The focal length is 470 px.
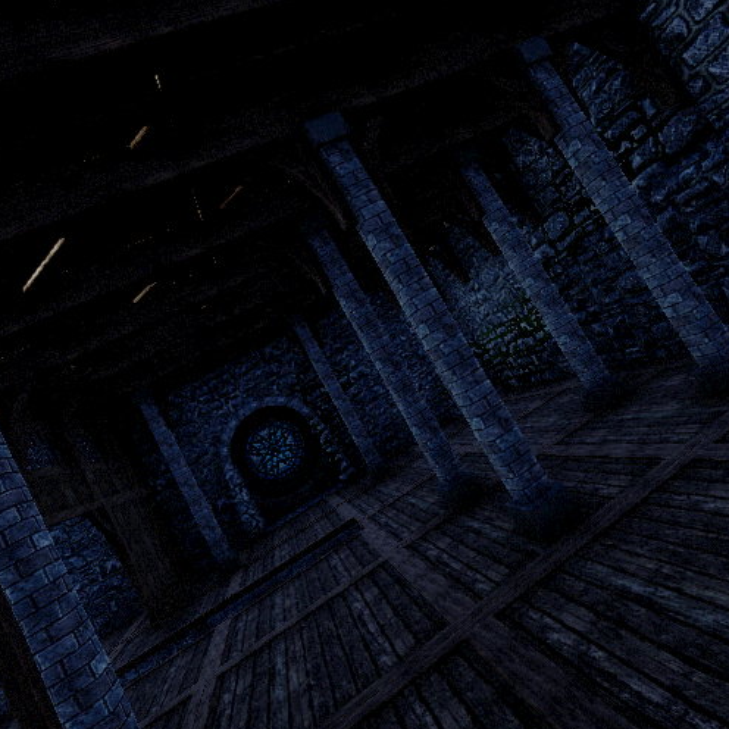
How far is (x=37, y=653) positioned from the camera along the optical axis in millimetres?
4197

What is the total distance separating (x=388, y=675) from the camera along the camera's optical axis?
4.37 metres

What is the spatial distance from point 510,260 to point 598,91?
3405mm

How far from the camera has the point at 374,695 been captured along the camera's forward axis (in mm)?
4201

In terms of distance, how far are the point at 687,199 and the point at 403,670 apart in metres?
7.91

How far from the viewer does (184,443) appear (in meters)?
15.3

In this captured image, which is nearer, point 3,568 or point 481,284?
point 3,568

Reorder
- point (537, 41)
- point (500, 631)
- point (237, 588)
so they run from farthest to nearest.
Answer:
point (237, 588) > point (537, 41) > point (500, 631)

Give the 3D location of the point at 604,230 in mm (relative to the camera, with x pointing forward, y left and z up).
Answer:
(9508, -4942, 2788)

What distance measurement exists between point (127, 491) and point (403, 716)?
436 inches

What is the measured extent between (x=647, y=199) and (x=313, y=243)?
607cm

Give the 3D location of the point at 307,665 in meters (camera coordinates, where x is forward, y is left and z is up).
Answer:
(5.47, 0.63, -3.34)

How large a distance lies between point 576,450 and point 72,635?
6467 mm

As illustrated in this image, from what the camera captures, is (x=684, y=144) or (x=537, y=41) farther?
(x=684, y=144)

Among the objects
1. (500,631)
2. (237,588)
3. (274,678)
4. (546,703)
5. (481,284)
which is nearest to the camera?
(546,703)

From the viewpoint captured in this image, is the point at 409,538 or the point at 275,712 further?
the point at 409,538

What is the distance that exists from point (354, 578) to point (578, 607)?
13.0 feet

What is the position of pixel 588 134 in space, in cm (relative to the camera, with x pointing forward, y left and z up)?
(624, -306, 315)

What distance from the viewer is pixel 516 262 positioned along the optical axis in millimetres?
8627

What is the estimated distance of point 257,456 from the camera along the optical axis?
1678 centimetres

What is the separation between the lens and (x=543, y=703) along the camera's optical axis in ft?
10.3

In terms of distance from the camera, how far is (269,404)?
1593 cm

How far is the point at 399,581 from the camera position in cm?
626
